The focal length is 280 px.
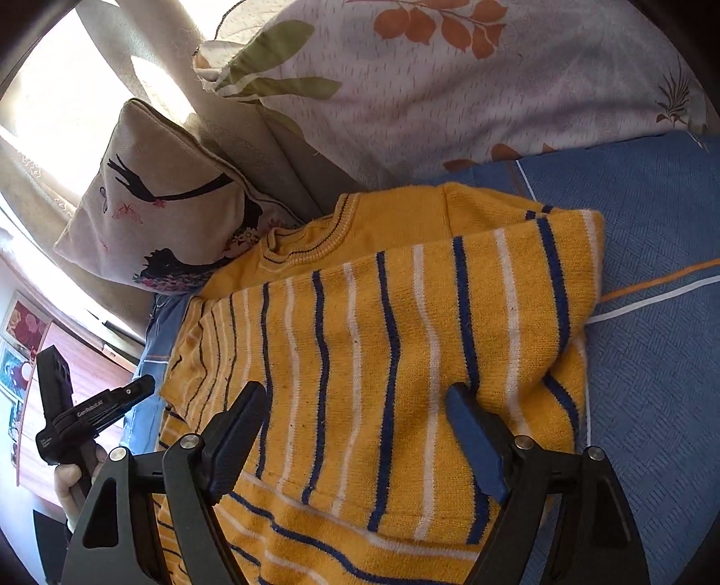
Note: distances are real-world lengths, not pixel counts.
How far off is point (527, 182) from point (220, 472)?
0.23m

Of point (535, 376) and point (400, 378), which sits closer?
point (535, 376)

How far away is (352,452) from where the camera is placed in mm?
113

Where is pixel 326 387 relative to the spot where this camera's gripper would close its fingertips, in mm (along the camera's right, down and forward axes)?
(-16, 4, 11)

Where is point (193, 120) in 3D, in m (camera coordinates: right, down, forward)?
(-0.182, -0.212, 0.216)

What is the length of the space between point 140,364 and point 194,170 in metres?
0.49

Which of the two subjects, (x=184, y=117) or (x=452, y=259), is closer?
(x=452, y=259)

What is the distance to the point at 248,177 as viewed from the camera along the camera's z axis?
0.952ft

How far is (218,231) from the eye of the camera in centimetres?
28.0

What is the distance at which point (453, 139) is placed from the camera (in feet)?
0.59

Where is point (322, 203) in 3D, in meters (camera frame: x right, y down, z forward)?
(-0.045, -0.143, 0.355)

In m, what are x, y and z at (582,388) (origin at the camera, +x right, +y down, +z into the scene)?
(0.087, 0.030, 0.076)

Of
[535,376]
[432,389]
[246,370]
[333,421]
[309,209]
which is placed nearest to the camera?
[535,376]

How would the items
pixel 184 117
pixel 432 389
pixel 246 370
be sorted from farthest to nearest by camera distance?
pixel 184 117 → pixel 246 370 → pixel 432 389

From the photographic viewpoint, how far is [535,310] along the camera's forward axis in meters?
0.09

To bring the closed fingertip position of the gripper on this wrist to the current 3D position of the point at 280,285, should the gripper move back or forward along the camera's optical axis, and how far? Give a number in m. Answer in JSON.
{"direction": "forward", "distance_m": 0.047}

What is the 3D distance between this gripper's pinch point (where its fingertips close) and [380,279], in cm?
5.4

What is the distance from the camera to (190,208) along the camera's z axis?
231 millimetres

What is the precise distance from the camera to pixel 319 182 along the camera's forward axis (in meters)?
0.31

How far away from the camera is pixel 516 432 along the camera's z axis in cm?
8.2

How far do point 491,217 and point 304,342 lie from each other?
0.13 metres

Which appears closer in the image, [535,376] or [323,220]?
[535,376]

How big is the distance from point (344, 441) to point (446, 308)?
0.251ft

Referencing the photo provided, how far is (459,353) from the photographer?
106 millimetres

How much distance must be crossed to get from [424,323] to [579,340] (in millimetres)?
70

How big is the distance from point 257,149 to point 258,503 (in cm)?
33.1

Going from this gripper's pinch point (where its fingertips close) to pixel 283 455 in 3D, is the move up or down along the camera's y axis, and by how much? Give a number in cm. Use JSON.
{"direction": "down", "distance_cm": 4.7}
